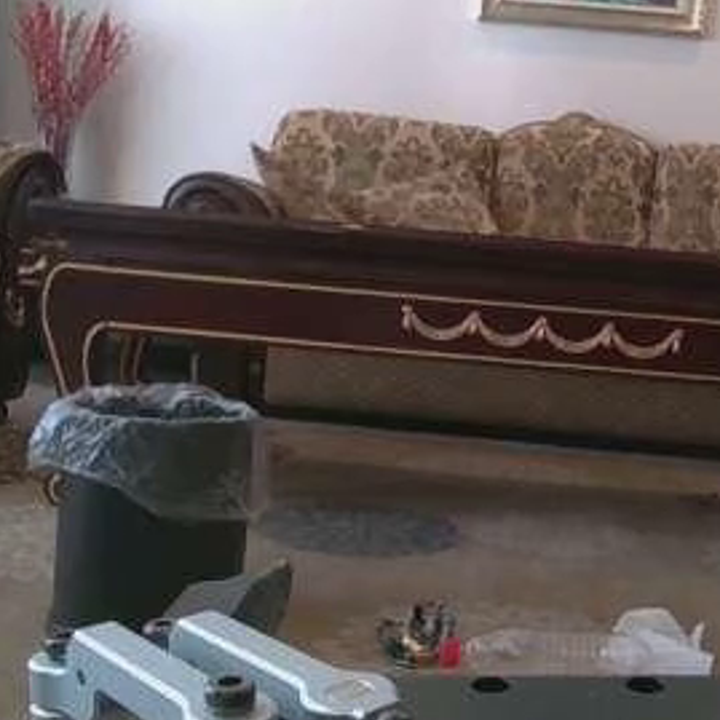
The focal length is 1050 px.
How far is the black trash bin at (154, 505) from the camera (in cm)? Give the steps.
Real size: about 21.3 cm
Opposite edges: (59, 509), (254, 501)
Size in the image = sqrt((254 - 59)^2 + (509 - 501)^2) = 195 px
Distance = focal length * real size / size in the image = 1050 * 21.3 / 195 = 114.7 cm
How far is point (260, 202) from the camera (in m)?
2.973
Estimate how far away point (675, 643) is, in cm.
129.6
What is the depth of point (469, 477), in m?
2.371
